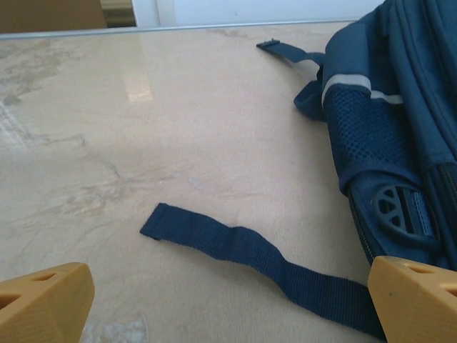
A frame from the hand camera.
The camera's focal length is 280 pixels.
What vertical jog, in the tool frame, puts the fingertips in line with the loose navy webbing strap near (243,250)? 3.8 centimetres down
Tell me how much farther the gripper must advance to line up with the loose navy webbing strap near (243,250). 5.5 centimetres
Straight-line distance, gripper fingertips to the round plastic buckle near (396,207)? 9.7 centimetres
